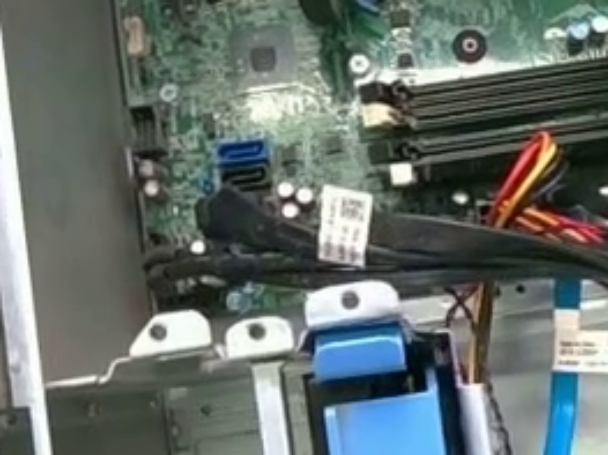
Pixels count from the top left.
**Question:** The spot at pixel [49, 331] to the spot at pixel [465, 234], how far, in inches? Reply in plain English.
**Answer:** The actual distance between the spot at pixel [49, 331] and the spot at pixel [465, 234] is close to 4.2 inches.

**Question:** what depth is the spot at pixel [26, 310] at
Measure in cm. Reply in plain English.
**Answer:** The spot at pixel [26, 310] has a depth from the camera of 16.8 centimetres.

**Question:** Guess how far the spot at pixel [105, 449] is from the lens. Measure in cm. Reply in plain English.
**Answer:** Measured from the camera, the spot at pixel [105, 449] is 26.0 centimetres away.

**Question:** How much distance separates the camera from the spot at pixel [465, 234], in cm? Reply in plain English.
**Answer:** The spot at pixel [465, 234] is at a depth of 23.4 centimetres.

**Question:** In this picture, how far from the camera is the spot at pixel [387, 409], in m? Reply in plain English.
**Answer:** Measured from the camera, the spot at pixel [387, 409] is 0.166 metres away.

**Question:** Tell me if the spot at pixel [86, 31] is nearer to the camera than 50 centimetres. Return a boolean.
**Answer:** true

